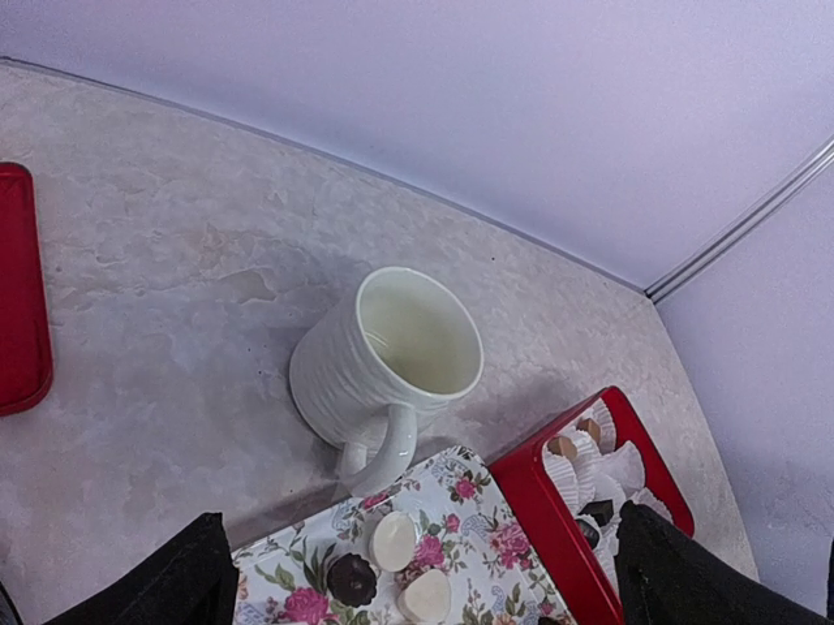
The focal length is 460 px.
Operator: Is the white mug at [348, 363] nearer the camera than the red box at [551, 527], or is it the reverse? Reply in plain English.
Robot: The white mug, I think.
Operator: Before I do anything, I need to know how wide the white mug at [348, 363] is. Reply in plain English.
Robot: My estimate is 8.4 cm.
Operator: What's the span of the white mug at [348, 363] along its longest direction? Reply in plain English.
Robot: It comes to about 12.2 cm.
